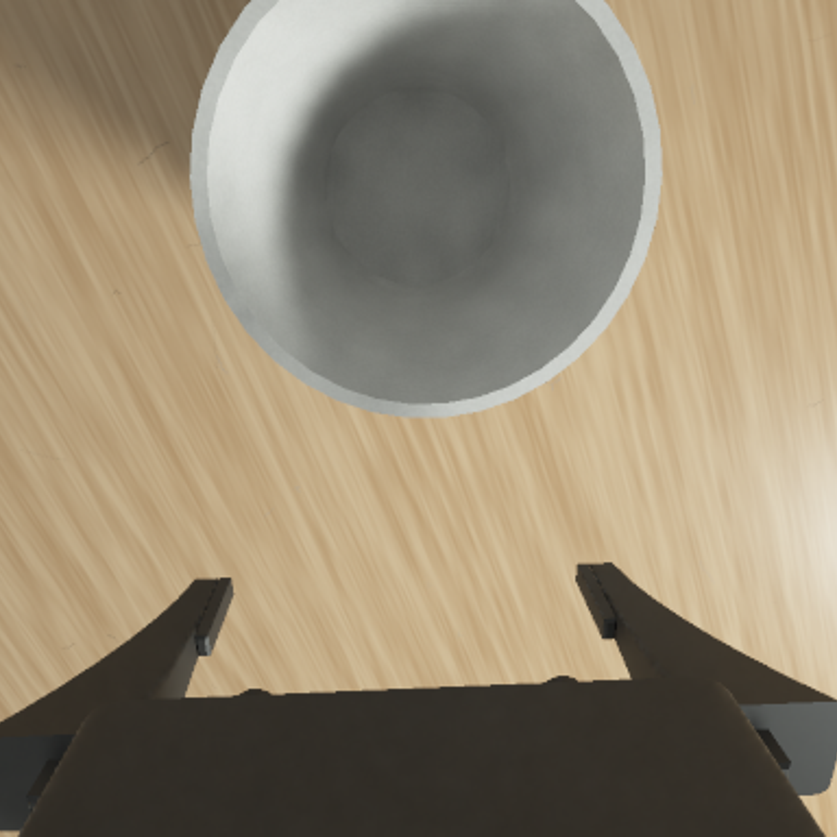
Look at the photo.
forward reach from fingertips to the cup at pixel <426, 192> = 0.096 metres
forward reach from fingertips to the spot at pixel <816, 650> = 0.099 metres
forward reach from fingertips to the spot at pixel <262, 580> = 0.102 metres
